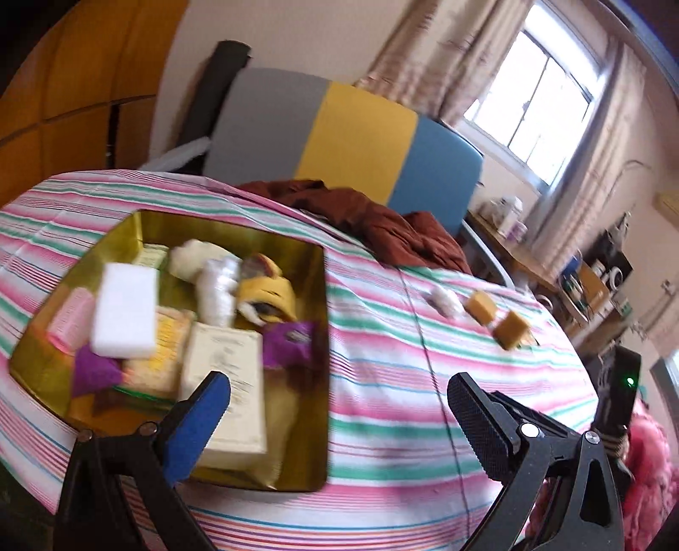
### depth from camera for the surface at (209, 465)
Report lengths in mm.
140

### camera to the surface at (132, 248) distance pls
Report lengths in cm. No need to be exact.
27

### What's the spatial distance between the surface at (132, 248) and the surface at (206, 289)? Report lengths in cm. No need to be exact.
18

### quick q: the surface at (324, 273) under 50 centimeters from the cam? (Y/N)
Y

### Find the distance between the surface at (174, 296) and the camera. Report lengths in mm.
253

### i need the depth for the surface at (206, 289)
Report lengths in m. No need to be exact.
0.23

